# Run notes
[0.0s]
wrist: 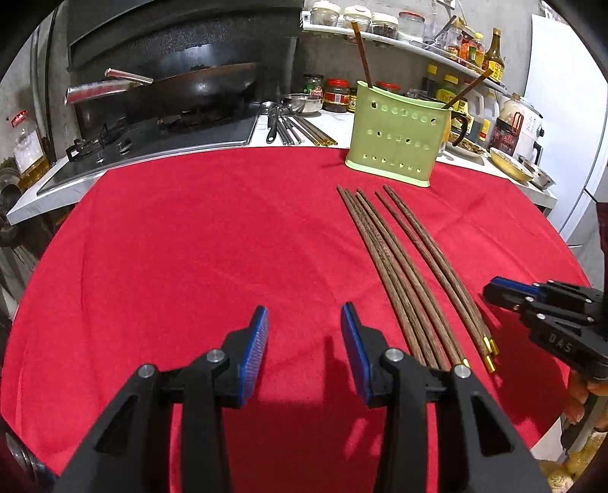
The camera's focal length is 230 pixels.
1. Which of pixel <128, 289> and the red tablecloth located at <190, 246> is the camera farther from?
the red tablecloth located at <190, 246>
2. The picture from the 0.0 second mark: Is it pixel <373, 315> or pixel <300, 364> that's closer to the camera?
pixel <300, 364>
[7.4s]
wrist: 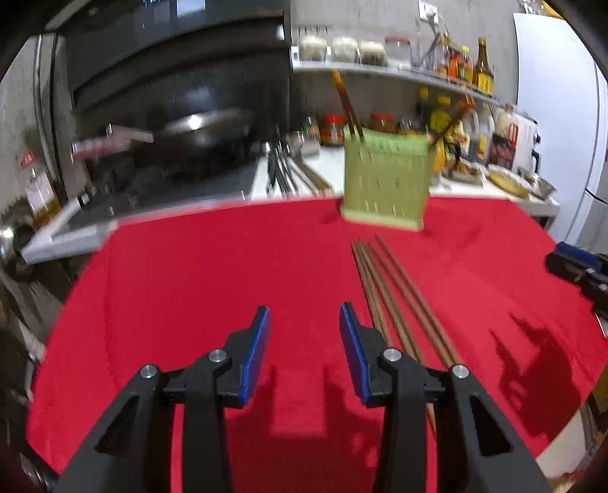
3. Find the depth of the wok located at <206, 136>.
43.4 cm
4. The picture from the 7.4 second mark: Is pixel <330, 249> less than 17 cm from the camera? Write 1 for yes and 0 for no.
0
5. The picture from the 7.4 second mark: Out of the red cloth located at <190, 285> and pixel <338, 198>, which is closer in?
the red cloth located at <190, 285>
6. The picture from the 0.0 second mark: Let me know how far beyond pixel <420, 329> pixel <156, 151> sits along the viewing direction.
21.2 cm
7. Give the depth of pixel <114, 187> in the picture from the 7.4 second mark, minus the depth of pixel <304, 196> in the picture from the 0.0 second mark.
29.0 cm
